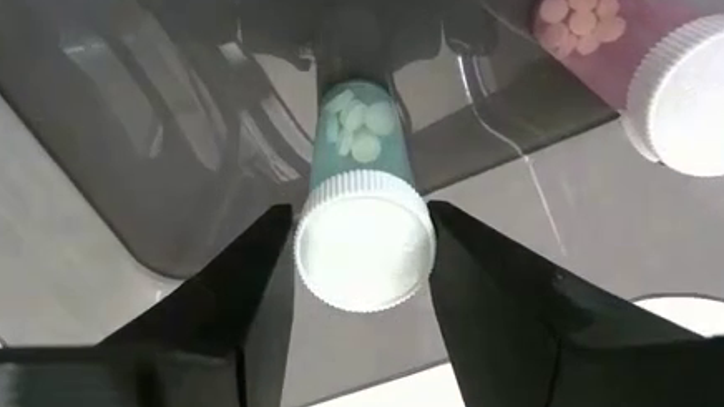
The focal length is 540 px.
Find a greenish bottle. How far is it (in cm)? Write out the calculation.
Pixel: (357, 203)
Endpoints: (308, 195), (420, 195)
Size in the image = 420 - 308 = 112 px
Actual size: about 2.0 cm
Distance from the camera = focal length * actual size / size in the image = 540 * 2.0 / 112 = 9.6 cm
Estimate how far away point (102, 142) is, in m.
0.158
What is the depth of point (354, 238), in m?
0.093
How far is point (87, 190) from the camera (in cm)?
16.5
